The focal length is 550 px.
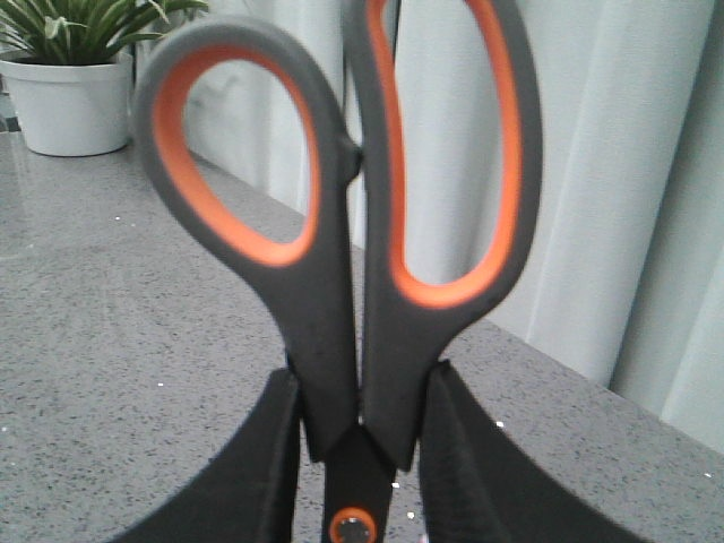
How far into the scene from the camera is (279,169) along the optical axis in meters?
0.723

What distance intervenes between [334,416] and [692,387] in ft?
1.203

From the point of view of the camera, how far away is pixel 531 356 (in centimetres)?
46.2

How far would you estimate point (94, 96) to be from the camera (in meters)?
0.782

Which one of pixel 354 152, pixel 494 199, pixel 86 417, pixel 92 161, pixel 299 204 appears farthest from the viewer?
pixel 92 161

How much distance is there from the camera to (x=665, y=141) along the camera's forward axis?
0.369 metres

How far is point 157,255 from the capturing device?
1.858 ft

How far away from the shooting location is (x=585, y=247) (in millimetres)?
410

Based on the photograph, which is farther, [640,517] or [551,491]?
[640,517]

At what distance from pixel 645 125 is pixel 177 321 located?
1.245 feet

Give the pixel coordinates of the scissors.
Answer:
(362, 226)

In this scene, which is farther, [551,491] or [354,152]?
[354,152]

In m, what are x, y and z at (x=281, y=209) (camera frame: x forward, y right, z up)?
(0.704, -0.108, 0.064)

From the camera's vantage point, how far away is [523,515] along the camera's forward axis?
2.56 inches

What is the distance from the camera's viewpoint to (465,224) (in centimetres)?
51.6

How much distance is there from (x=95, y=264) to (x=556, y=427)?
1.430 ft

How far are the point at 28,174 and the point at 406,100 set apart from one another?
53.5 centimetres

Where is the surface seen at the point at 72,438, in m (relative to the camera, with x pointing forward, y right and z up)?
(0.342, -0.179, -0.109)
